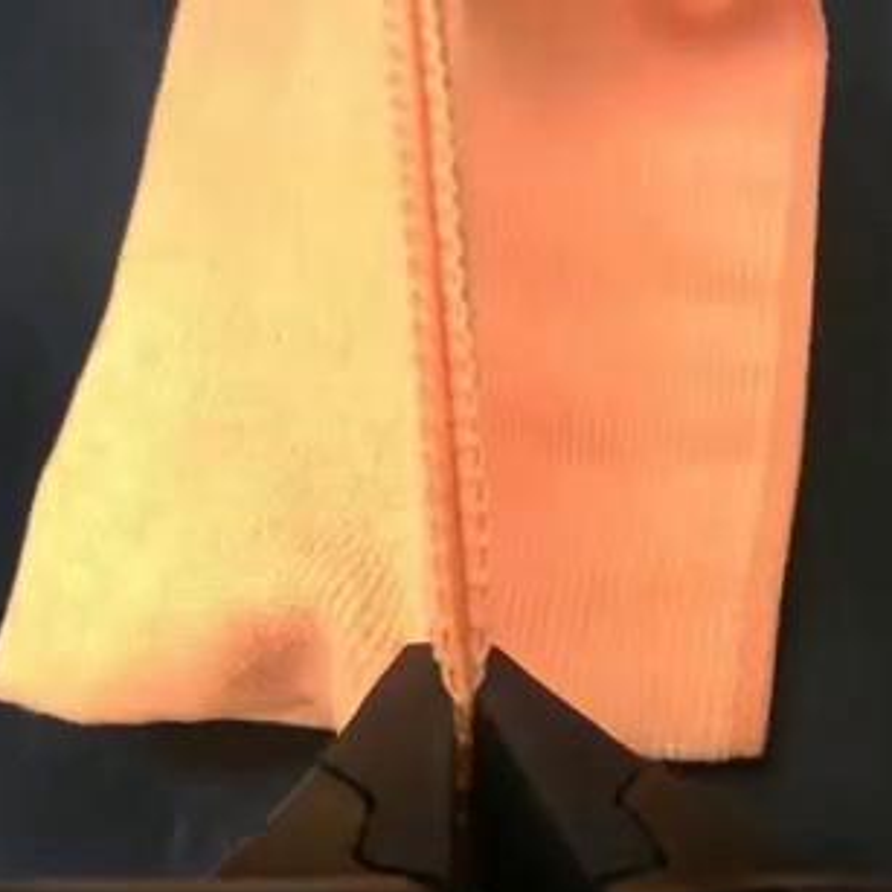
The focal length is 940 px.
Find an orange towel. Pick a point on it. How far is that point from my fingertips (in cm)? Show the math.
Where the fingertips would meet: at (455, 697), depth ≈ 11.0 cm
Orange towel: at (512, 271), depth ≈ 16.5 cm
Forward = object depth - fingertip depth = 16.5 - 11.0 = 5.5 cm
Right of the fingertips ≈ 1.5 cm
Down from the fingertips ≈ -6.5 cm
Total distance = √(forward² + right² + down²) = √(5.5² + 1.5² + (-6.5)²) = 8.6 cm
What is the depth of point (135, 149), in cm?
25.4
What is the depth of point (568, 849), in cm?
6.5
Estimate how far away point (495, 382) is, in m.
0.16
